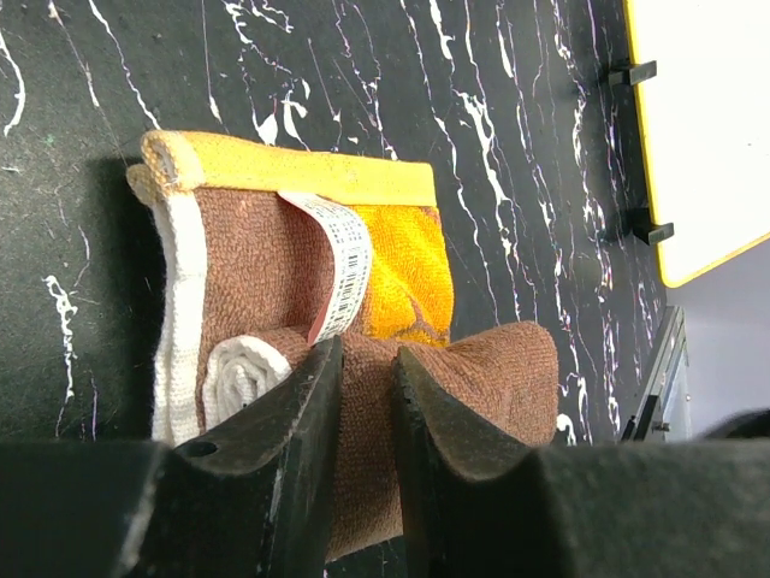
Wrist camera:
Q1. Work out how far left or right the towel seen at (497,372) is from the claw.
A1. Right by 0.042 m.

